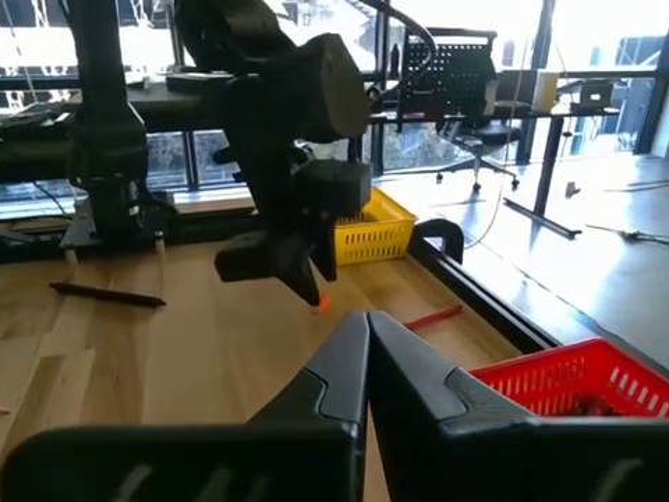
Query: How much further from the camera does the spot at pixel 622,181 appear to be than the spot at pixel 626,320? In feet, please. A rough figure will do. Reply in plain English.
Result: Depth difference is 6ft.
Query: Depth-wise, the spot at pixel 517,255 or the spot at pixel 542,46: which comes first? Reply in plain English.
Result: The spot at pixel 517,255, I think.
Query: depth from camera for the spot at pixel 29,149
In feet, please. A rough figure will do. Reply in plain English.
Result: It's roughly 3ft from the lens.
Query: From the viewpoint of this shot, is the spot at pixel 659,87 under 11ft away? Return a boolean.
Result: False
Query: Distance of the spot at pixel 42,88 from the lens? In feet, please. A rough figure will do. Reply in plain English.
Result: 10ft from the camera.
Query: Between the spot at pixel 626,320 and the spot at pixel 42,88, how far is it? In feet, please. A rough figure will do. Reply in plain English.
Result: Somewhere around 12ft.
